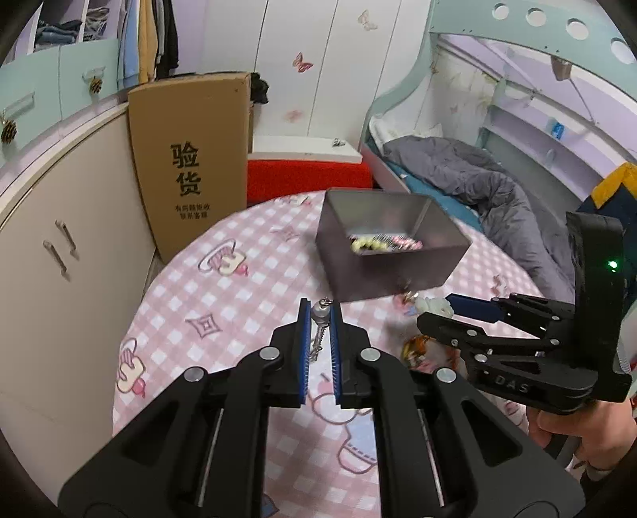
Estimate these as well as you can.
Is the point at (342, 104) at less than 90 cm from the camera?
No

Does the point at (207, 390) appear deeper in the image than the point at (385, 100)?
No

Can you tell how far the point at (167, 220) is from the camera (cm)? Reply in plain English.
Roughly 89.5 cm.

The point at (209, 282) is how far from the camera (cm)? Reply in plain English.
Looks like 22.0 cm.

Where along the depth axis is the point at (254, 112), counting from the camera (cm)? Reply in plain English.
Maybe 132.0 cm.

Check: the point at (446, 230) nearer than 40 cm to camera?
Yes

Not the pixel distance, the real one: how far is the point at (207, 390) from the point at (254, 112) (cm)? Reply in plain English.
About 156.8 cm.

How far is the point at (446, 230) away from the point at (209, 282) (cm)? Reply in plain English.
My estimate is 26.7 cm.

